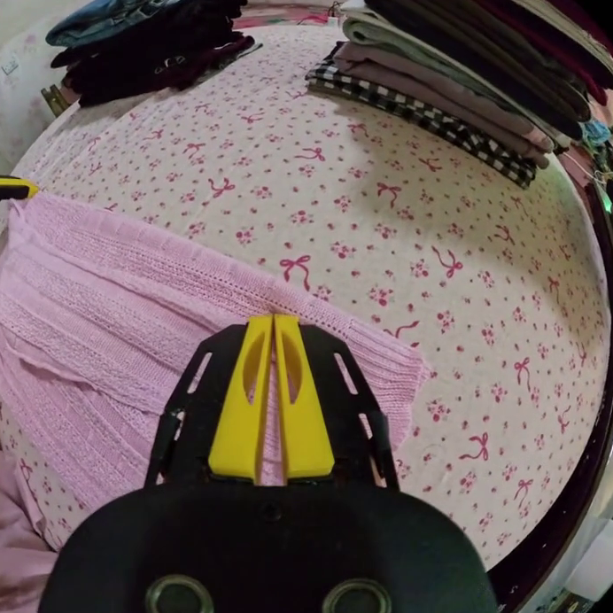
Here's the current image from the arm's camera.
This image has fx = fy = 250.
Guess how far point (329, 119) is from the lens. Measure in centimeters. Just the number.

29.7

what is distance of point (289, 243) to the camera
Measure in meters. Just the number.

0.225

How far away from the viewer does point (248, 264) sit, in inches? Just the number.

8.4

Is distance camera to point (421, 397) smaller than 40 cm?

Yes

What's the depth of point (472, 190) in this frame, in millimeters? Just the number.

268

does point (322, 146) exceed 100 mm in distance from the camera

Yes

